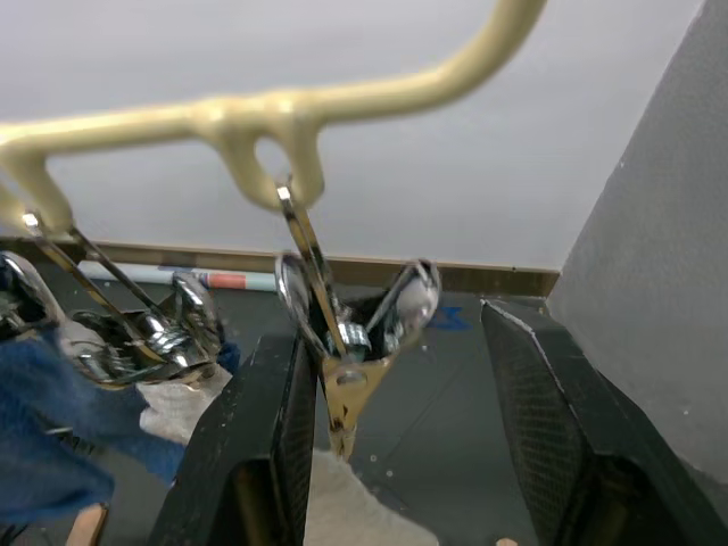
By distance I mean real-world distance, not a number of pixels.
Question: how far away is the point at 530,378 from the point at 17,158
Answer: 10.3 centimetres

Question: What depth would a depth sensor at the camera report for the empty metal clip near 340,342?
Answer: 8.8 centimetres

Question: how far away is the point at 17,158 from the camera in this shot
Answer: 8.3 centimetres

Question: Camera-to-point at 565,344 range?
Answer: 7.6 centimetres

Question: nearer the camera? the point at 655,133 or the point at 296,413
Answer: the point at 296,413

